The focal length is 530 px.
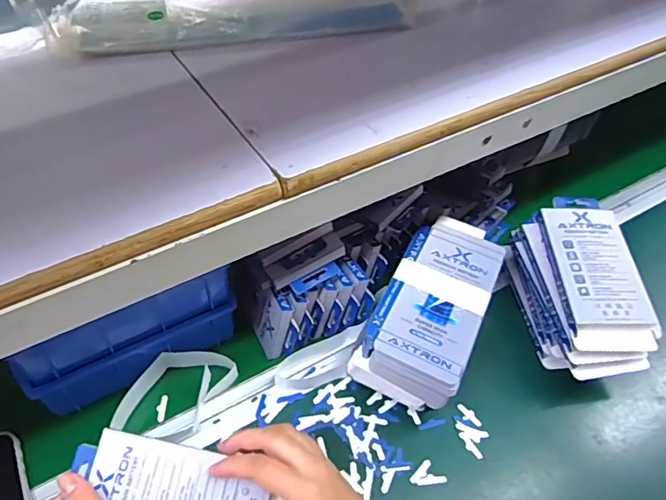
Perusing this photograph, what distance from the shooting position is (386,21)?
1.682 feet

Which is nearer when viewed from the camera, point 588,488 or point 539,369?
point 588,488

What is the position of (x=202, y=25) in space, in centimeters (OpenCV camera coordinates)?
(-11.8, -19.9, 48.1)

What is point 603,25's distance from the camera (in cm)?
99.6

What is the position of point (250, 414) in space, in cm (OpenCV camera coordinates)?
(-8.0, 15.9, 49.8)

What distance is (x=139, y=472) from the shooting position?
382 millimetres

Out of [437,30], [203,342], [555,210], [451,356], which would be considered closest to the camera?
[451,356]

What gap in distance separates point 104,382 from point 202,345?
3.71 inches

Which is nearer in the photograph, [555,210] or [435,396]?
[435,396]

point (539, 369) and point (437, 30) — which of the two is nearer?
point (539, 369)

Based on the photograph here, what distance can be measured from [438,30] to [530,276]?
0.294 m

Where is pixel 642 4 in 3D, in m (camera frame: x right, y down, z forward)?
(0.532, -0.420, 0.970)

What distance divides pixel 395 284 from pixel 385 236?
0.070 meters

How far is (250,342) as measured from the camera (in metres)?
0.544

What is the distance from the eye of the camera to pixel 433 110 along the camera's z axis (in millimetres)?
688

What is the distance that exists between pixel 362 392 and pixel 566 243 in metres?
0.250

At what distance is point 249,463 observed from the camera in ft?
1.208

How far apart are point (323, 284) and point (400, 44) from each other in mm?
310

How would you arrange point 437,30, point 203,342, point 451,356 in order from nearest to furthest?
point 451,356
point 203,342
point 437,30

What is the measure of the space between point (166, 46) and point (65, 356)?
281 mm

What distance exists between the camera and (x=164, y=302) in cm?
45.8

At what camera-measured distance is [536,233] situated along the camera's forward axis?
0.558 m

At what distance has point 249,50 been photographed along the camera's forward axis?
0.490 metres
